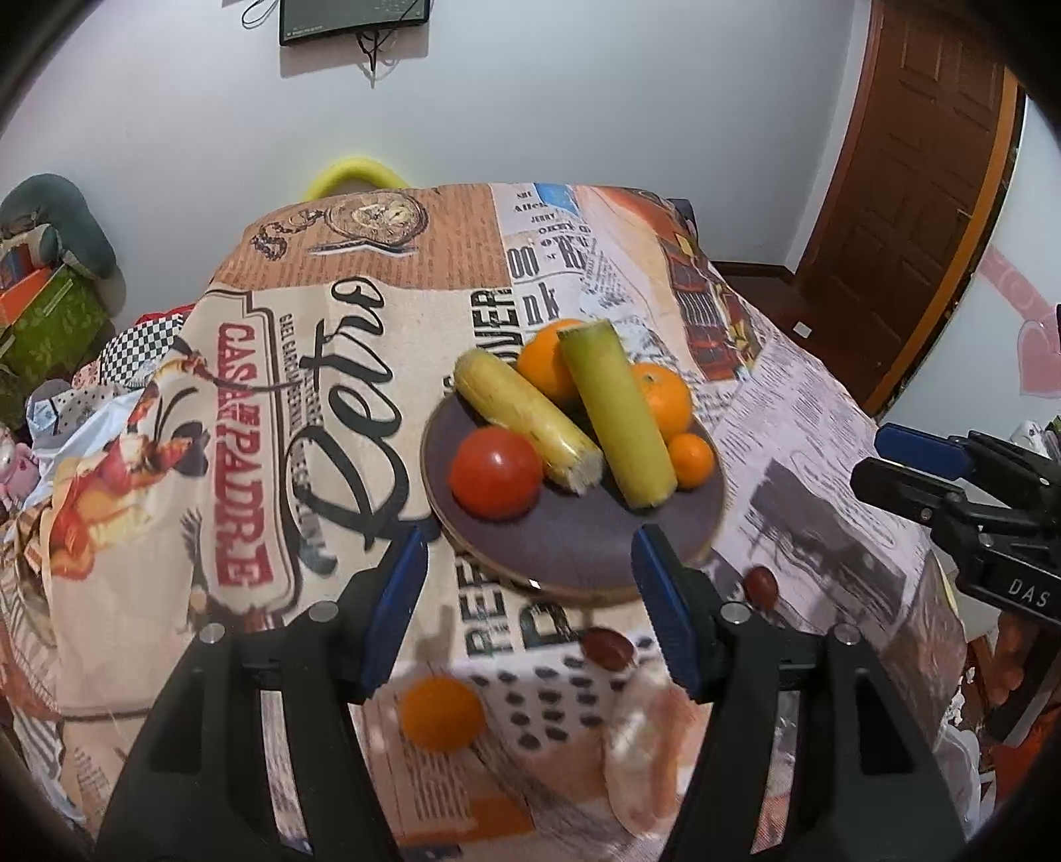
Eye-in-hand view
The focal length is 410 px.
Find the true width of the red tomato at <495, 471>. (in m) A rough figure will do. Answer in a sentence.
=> It's about 0.05 m across.
